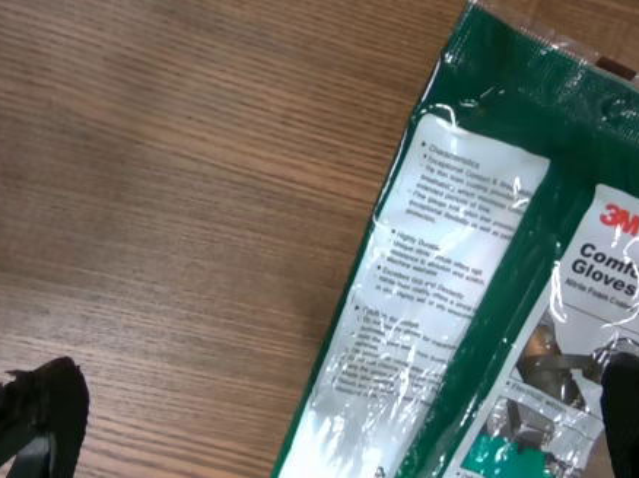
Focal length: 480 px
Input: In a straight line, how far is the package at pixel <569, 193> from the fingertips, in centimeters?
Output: Approximately 12.2 centimeters.
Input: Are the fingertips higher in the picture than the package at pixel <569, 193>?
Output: No.
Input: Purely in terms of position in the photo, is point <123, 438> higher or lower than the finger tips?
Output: Lower.
